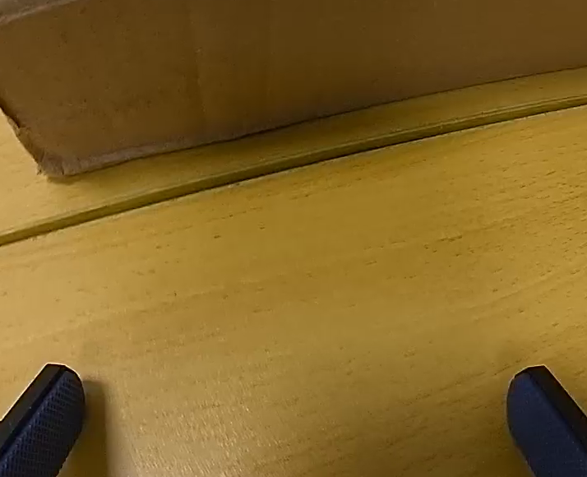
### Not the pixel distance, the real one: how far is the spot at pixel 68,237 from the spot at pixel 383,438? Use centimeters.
10.0 cm

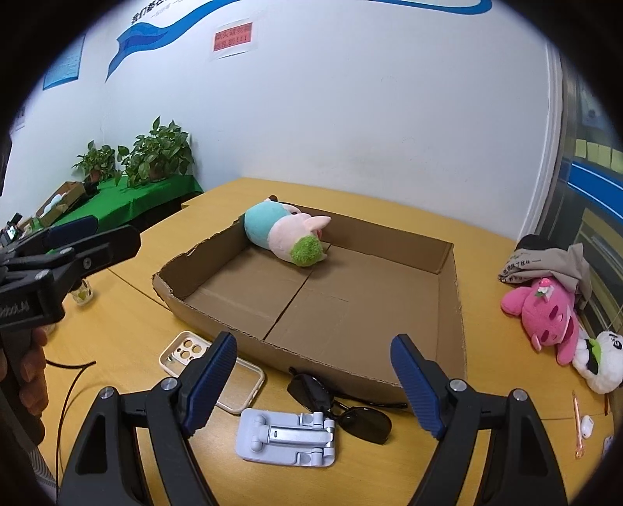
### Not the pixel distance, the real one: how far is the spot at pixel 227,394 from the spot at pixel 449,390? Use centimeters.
27.2 cm

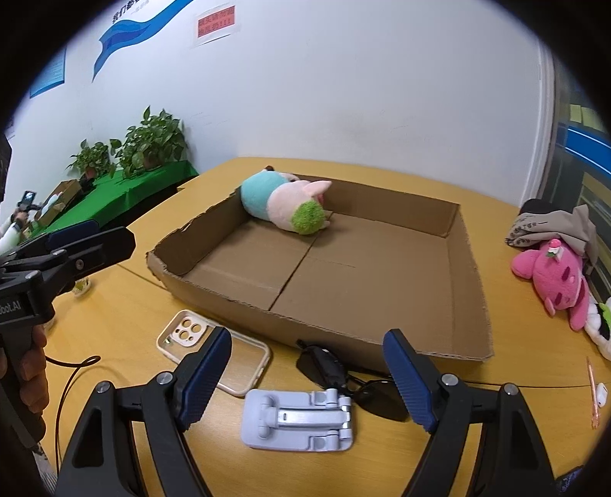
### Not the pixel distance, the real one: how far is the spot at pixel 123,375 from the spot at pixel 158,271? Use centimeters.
15.7 cm

